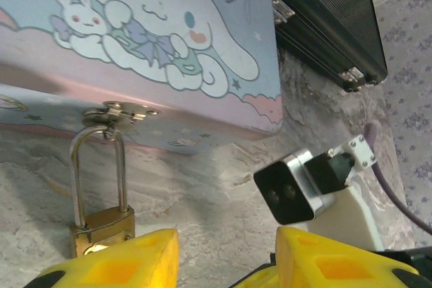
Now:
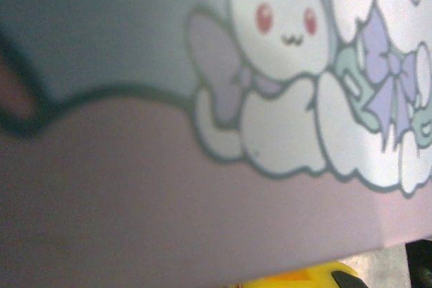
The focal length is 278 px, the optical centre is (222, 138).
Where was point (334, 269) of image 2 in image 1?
on the gripper
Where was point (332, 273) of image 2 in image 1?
on the gripper
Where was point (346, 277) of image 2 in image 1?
on the gripper
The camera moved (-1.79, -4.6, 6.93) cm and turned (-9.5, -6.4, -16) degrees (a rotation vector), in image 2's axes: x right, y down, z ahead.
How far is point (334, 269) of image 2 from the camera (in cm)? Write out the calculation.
Match in image 1: it moves with the camera, so can't triangulate
Depth by eye ≈ 6.2 cm
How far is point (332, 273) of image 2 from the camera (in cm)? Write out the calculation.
Match in image 1: it moves with the camera, so can't triangulate
Depth by eye ≈ 6.1 cm
